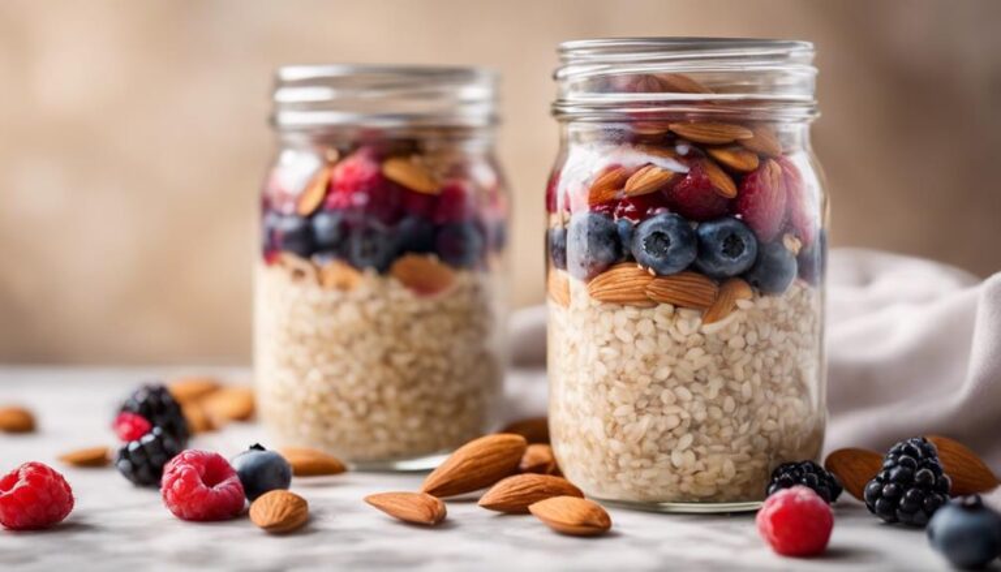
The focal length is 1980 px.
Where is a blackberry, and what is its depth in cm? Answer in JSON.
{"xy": [909, 484], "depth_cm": 47.1}
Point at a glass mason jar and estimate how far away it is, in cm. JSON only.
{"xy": [683, 269], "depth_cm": 47.5}
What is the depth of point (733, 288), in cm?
47.8
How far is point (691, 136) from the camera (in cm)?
47.8
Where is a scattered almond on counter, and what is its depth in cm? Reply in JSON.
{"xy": [525, 491], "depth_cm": 48.9}
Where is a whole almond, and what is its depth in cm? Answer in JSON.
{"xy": [476, 465], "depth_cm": 50.8}
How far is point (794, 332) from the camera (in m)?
0.49
